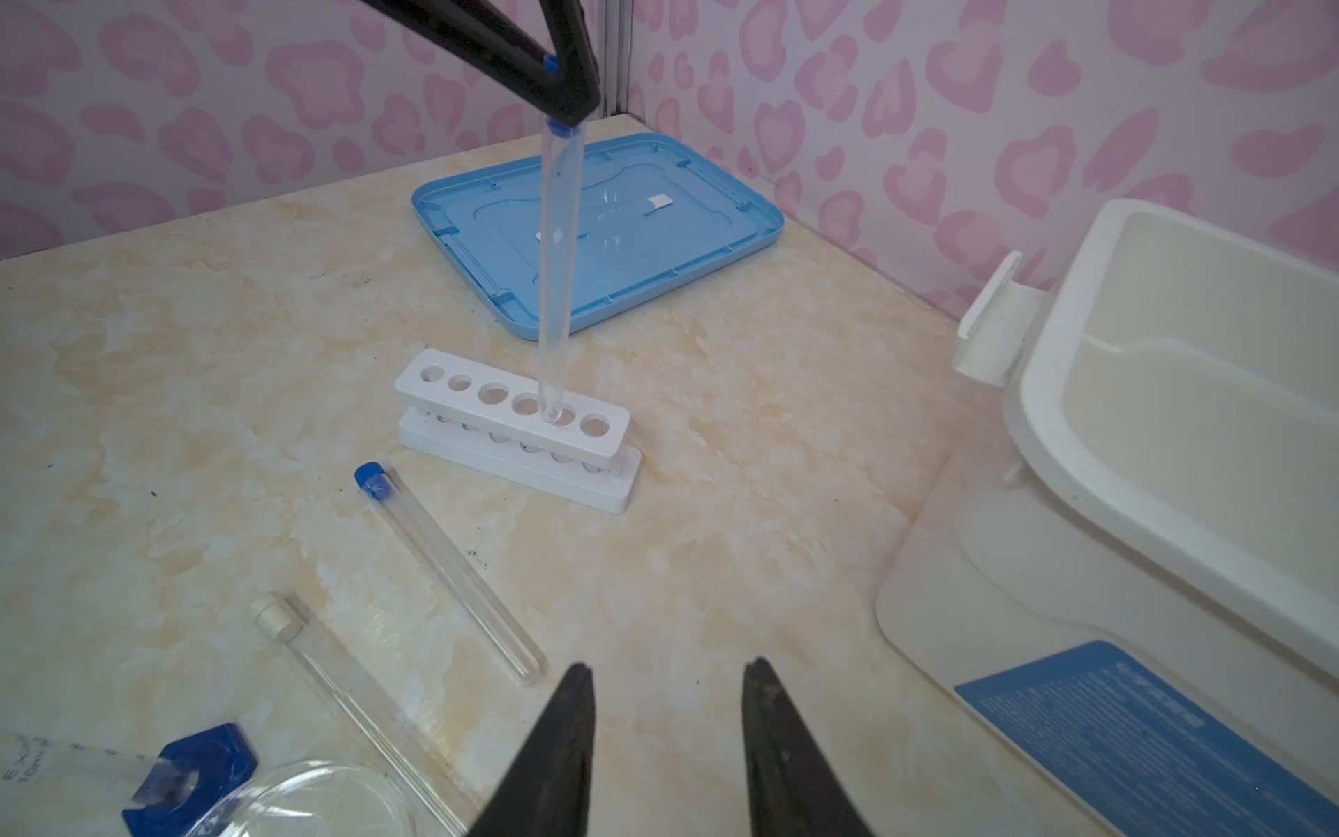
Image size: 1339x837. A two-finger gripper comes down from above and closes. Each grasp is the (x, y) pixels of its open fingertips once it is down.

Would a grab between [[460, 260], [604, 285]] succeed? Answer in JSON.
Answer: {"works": false, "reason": "misses"}

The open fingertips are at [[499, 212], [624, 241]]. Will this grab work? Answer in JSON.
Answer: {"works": true}

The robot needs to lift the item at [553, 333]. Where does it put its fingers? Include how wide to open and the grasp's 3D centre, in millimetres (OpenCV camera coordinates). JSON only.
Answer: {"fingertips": [[516, 207], [617, 227]], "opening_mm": 42, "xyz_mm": [-41, -77, 193]}

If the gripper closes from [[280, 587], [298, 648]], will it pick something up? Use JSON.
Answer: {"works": true}

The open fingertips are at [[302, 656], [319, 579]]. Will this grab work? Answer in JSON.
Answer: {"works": false, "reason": "slips"}

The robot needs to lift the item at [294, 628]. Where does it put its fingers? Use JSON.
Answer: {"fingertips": [[243, 654], [315, 591]]}

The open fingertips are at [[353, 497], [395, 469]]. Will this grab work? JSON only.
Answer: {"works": true}

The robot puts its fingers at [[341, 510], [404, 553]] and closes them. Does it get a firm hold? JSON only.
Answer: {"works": false, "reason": "misses"}

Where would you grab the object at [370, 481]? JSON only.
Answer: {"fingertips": [[348, 506], [405, 469]]}

